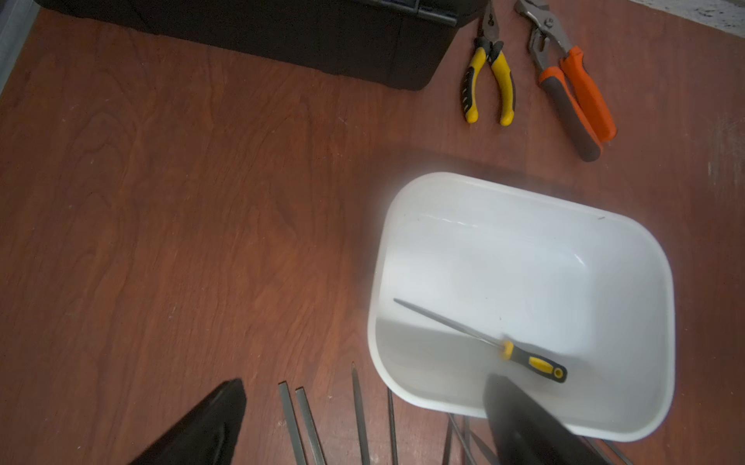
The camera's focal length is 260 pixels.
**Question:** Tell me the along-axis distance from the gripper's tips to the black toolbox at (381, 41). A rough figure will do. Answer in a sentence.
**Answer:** In the gripper's forward direction, the gap from the tips to the black toolbox at (381, 41) measures 8 in.

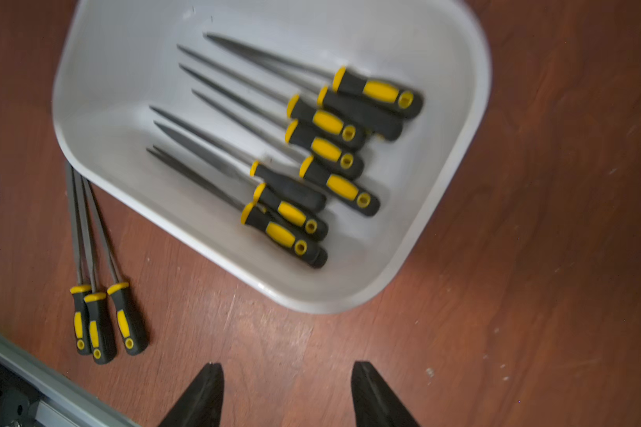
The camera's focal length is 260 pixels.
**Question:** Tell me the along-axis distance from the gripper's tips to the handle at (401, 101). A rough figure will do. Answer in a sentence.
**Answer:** In the gripper's forward direction, the gap from the tips to the handle at (401, 101) measures 5 in.

